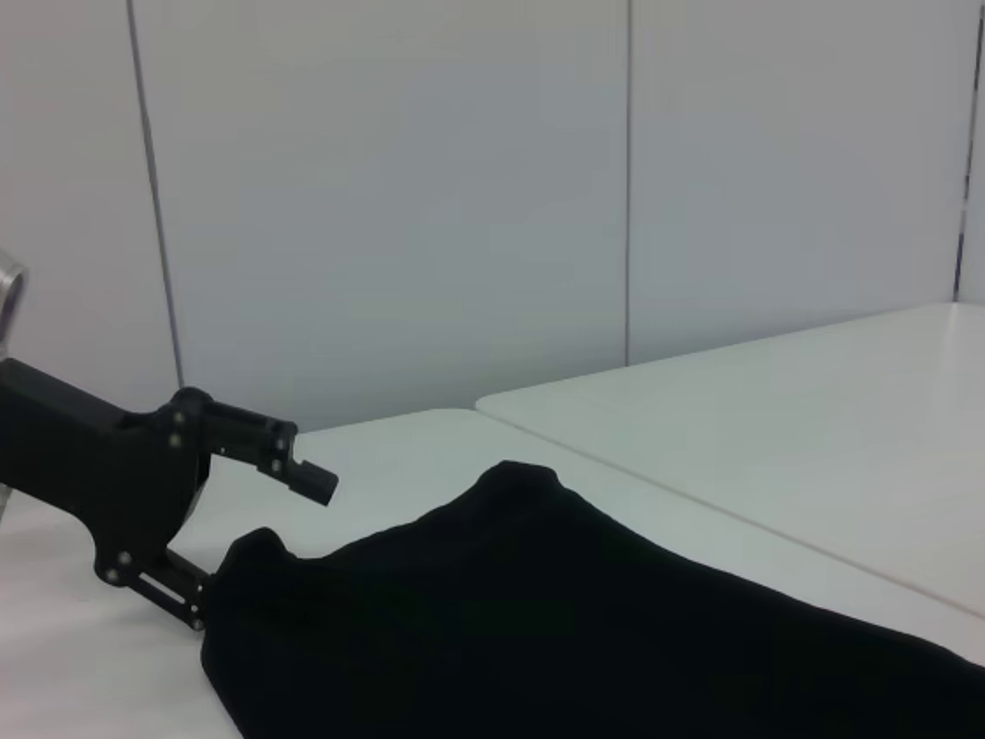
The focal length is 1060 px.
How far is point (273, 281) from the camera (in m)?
0.792
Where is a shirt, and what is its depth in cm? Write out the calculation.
Location: (638, 666)
Edge pixels: (202, 652), (950, 652)
Span in pixels = 950 - 202 = 748 px
Actual span ≈ 30.3 cm
Depth = focal length · actual span / span in pixels = 1060 · 30.3 / 748 = 42.9 cm
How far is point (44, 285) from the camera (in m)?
0.724
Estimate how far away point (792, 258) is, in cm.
100.1
